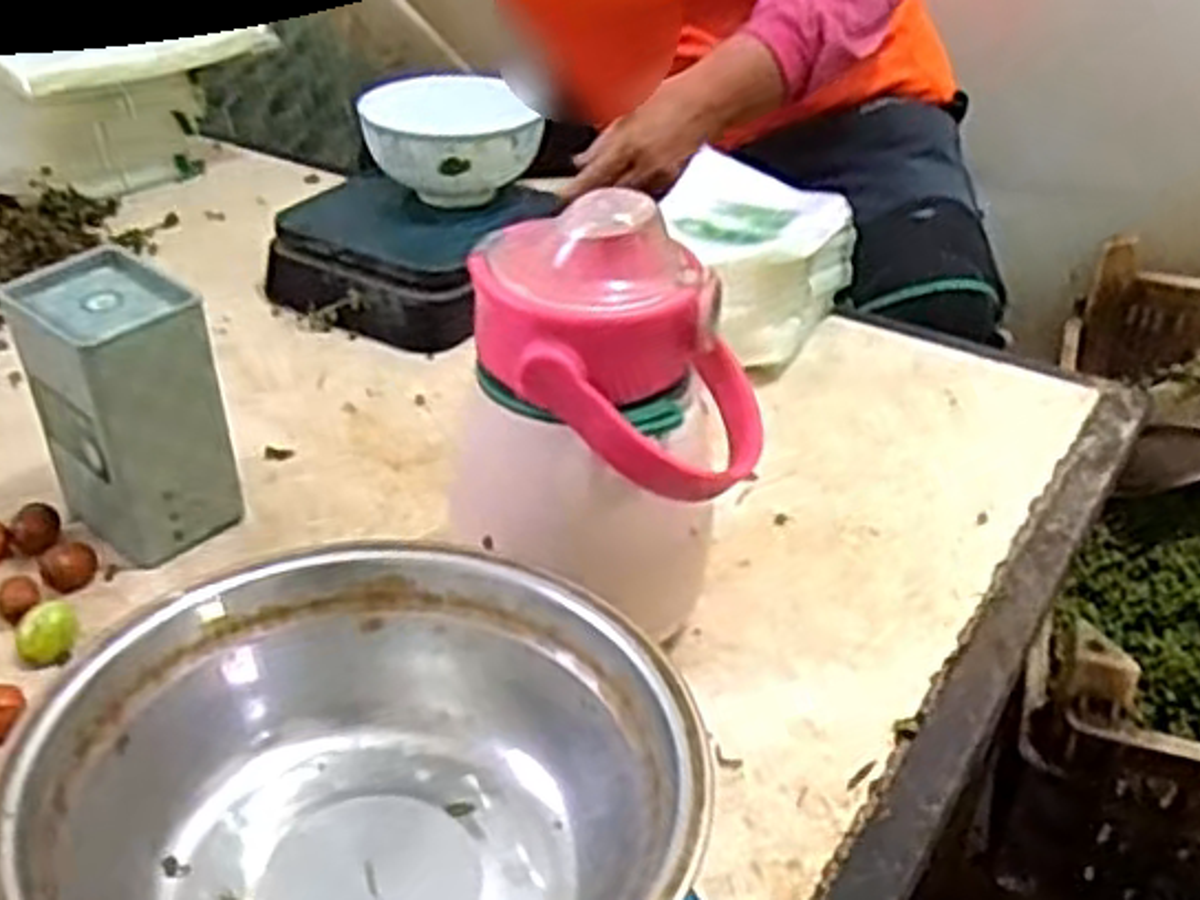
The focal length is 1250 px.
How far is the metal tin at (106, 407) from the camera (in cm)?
58.7
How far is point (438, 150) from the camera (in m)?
0.79
